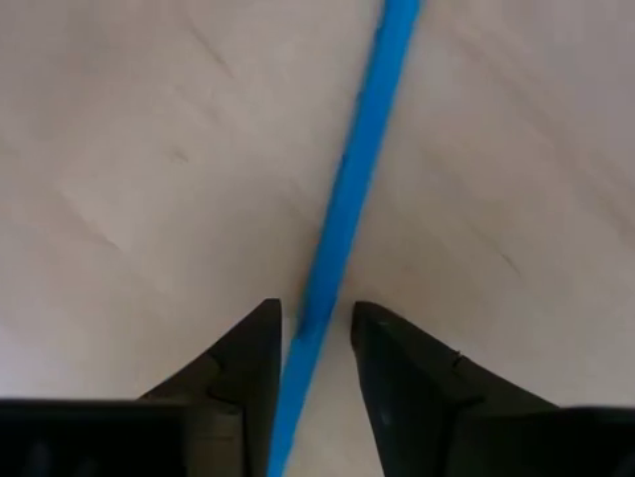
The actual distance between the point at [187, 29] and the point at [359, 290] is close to 0.073 m.
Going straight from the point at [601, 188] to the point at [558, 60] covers 0.027 m.
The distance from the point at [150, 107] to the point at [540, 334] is 0.104 m.
